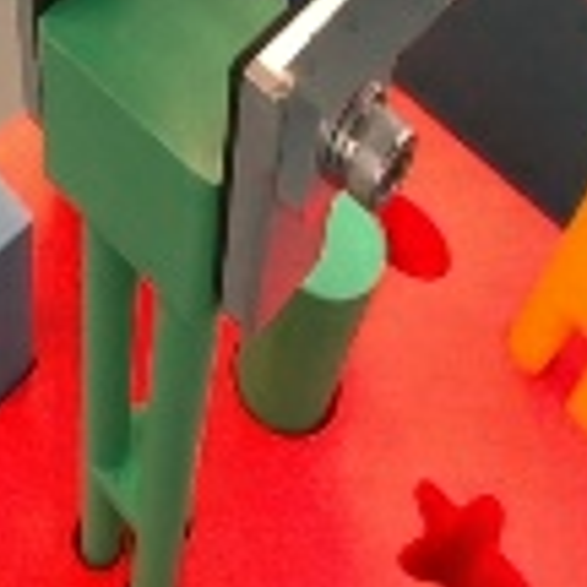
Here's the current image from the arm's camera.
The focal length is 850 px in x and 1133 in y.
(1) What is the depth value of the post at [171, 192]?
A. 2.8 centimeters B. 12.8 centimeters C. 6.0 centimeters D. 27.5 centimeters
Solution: B
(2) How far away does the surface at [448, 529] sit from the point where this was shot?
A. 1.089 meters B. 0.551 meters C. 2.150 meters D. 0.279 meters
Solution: D
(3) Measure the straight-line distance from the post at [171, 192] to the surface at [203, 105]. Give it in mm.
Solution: 11 millimeters
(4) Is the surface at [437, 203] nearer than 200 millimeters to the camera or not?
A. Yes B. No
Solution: B
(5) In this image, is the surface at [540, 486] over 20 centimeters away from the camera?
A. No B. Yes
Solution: B
